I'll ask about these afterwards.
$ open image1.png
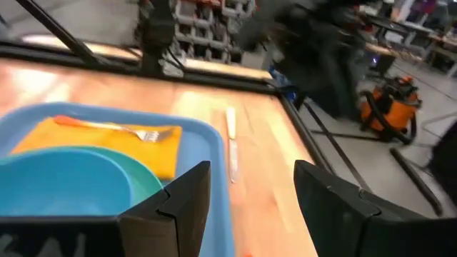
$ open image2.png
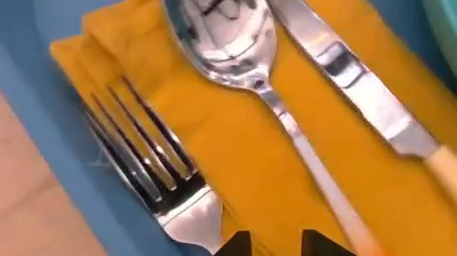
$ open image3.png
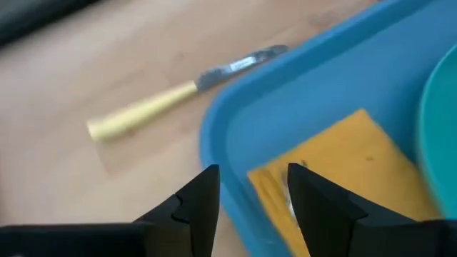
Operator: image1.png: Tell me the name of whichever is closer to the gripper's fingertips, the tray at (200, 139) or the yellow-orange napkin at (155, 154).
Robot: the yellow-orange napkin
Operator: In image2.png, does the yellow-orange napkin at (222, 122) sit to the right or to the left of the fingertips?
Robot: left
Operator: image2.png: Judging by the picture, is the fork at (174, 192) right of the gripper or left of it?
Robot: left
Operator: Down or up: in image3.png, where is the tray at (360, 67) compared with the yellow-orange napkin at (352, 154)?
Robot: up
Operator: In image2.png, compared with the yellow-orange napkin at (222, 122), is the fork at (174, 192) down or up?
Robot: down
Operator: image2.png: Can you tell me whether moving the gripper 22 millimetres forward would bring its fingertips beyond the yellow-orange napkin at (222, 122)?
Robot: no
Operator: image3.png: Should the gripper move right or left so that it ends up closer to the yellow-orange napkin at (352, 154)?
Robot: right
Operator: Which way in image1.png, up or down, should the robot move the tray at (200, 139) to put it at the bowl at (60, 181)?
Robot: down
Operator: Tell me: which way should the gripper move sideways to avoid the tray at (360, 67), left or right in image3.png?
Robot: left
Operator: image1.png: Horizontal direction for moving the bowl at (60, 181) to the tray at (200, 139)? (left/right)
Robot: right
